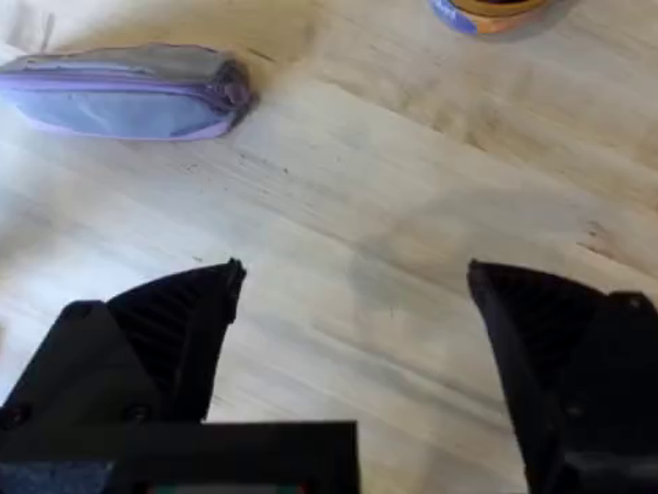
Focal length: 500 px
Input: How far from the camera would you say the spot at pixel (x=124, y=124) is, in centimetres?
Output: It's roughly 43.4 cm from the lens.
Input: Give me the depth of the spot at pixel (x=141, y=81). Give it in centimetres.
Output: The camera is 41.5 cm from the spot at pixel (x=141, y=81).
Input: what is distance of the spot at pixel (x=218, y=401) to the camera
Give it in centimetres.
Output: Its depth is about 52.4 cm.
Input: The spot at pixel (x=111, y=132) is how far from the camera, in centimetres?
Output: About 45.3 cm.
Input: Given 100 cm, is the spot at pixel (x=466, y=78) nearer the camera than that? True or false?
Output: True.
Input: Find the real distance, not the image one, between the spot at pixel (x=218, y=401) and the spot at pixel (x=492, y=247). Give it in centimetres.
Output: Around 31.7 cm.
